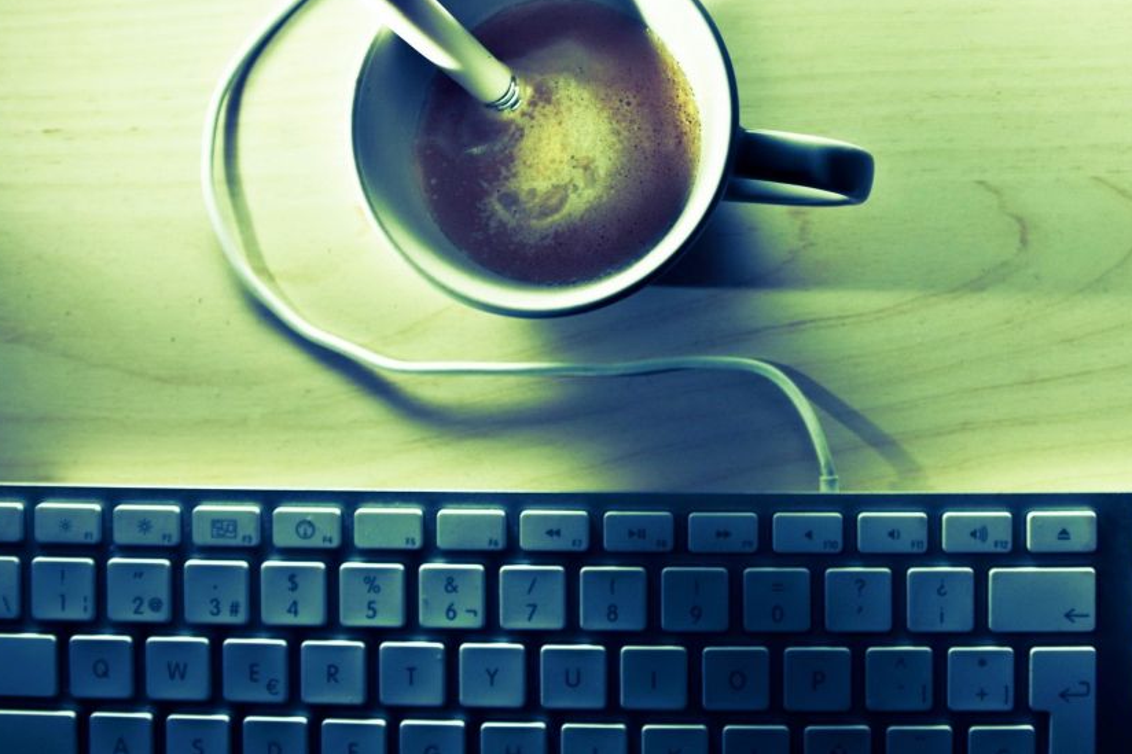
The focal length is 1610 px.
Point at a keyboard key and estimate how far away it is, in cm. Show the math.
Position in the image: (1042, 599)
Endpoints: (989, 599), (1096, 598)
Span in the image = √((1096 - 989)² + (599 - 598)²) = 107 px
Real span ≈ 2.5 cm
Depth = focal length · real span / span in the image = 1610 · 2.5 / 107 = 37.6 cm
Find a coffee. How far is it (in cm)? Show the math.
Position in the image: (561, 147)
Endpoints: (476, 260), (650, 32)
Span in the image = √((650 - 476)² + (260 - 32)²) = 287 px
Real span ≈ 6.8 cm
Depth = focal length · real span / span in the image = 1610 · 6.8 / 287 = 38.1 cm
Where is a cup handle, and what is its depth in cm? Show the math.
Position in the image: (798, 170)
Endpoints: (732, 166), (874, 176)
Span in the image = √((874 - 732)² + (176 - 166)²) = 142 px
Real span ≈ 3.2 cm
Depth = focal length · real span / span in the image = 1610 · 3.2 / 142 = 36.3 cm
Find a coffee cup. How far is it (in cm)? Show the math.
Position in the image: (706, 120)
Endpoints: (355, 110), (868, 160)
Span in the image = √((868 - 355)² + (160 - 110)²) = 515 px
Real span ≈ 11.7 cm
Depth = focal length · real span / span in the image = 1610 · 11.7 / 515 = 36.6 cm
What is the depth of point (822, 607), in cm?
38.4
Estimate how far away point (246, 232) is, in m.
0.42
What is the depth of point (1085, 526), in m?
0.38
